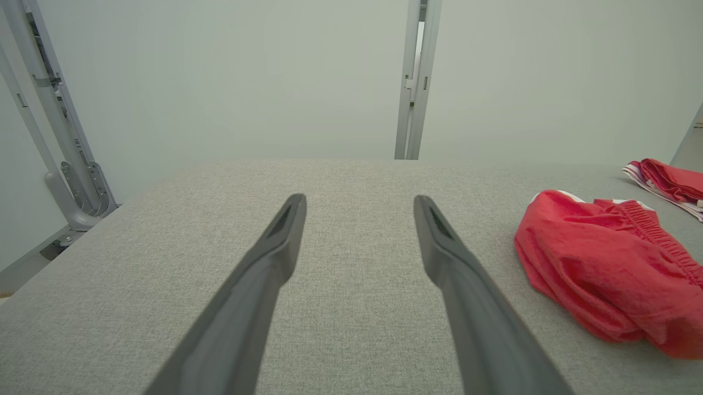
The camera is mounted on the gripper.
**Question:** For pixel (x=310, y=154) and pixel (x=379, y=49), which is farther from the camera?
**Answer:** pixel (x=310, y=154)

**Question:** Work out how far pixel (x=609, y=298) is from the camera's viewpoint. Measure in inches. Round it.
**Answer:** about 8 inches

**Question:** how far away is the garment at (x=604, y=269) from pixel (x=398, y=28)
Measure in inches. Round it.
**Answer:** about 28 inches

